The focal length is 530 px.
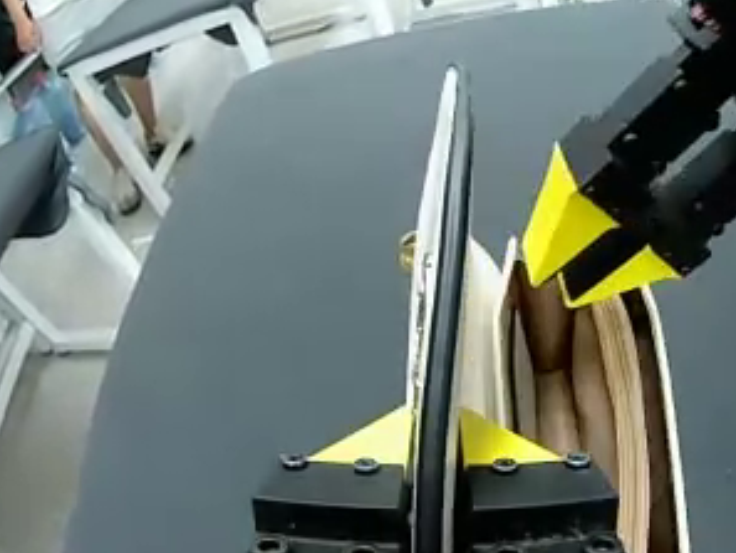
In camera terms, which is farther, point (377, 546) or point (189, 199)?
point (189, 199)

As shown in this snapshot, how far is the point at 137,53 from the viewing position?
4.467ft

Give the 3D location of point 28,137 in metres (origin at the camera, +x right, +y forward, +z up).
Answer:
(-0.803, 1.008, 0.295)

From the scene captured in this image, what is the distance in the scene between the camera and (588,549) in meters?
0.067

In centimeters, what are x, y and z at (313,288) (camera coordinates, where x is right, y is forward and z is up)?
(-4.8, 45.7, -1.1)

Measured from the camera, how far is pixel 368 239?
1.561ft

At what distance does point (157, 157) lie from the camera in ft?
7.489

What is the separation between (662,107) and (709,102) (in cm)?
1.5

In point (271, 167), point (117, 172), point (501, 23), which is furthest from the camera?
point (117, 172)

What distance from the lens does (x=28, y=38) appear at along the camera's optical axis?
61.15 inches

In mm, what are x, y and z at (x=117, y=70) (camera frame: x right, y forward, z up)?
(-838, 1483, 641)

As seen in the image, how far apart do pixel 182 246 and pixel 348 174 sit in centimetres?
20.0

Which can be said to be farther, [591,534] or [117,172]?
[117,172]

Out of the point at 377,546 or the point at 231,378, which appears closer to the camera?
the point at 377,546

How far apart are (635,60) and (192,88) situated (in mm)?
2625

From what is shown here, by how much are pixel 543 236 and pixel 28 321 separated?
181.4cm

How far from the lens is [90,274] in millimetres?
1868

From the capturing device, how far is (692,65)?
4.75 inches

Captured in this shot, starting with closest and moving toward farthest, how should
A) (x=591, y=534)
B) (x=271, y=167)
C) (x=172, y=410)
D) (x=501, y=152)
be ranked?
1. (x=591, y=534)
2. (x=172, y=410)
3. (x=501, y=152)
4. (x=271, y=167)

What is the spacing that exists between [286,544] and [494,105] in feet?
1.803

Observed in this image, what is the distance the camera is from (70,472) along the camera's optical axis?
52.02 inches

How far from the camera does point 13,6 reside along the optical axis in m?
1.446

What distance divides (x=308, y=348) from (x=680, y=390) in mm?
279
